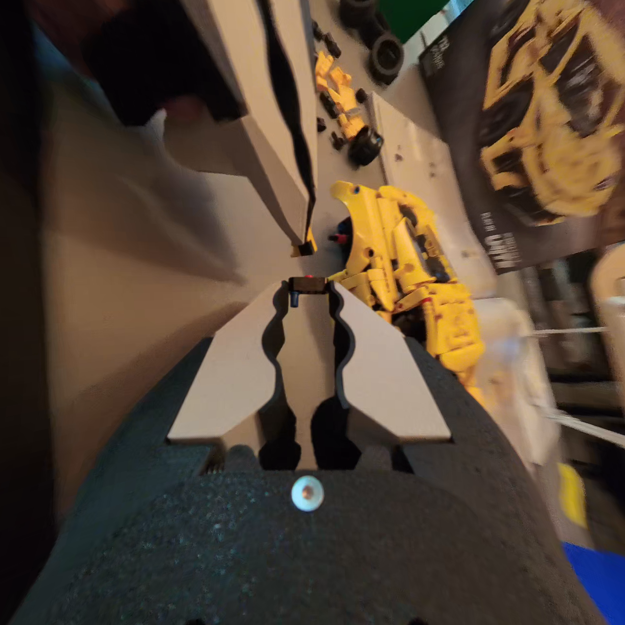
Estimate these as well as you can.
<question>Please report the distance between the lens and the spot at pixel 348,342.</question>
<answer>9.7 centimeters</answer>
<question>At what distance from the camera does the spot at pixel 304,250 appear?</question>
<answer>14.9 centimeters</answer>
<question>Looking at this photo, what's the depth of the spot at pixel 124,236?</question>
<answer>13.5 centimeters</answer>
